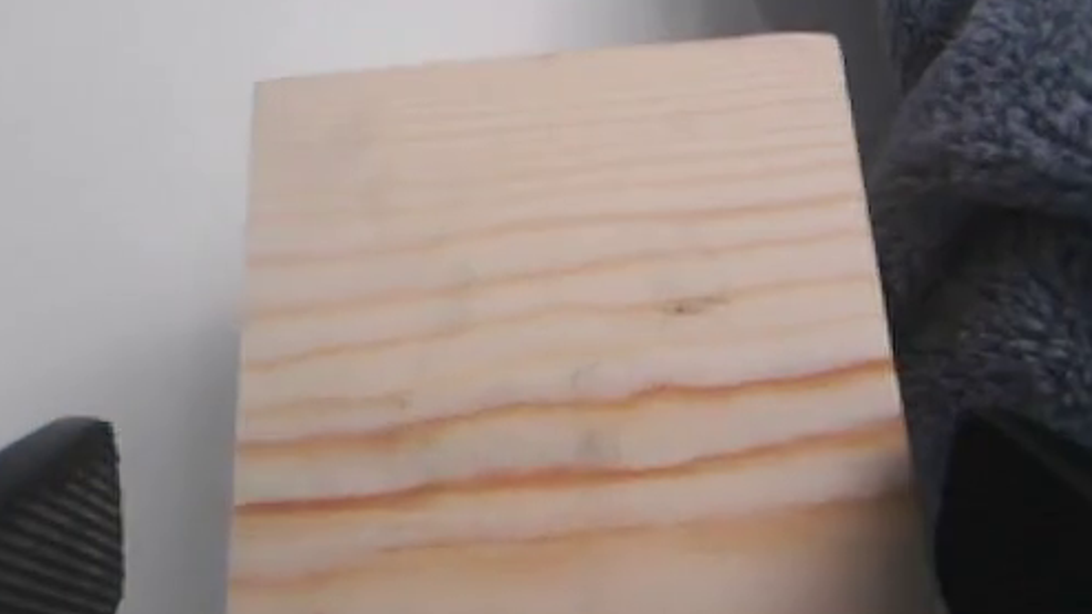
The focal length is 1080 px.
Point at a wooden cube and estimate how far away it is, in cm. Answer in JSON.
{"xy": [562, 394], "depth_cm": 13.2}
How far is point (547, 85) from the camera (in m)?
0.146
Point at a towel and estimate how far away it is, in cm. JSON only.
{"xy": [1079, 186], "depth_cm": 14.6}
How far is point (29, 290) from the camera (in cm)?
22.8
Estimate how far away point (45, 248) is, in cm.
23.0
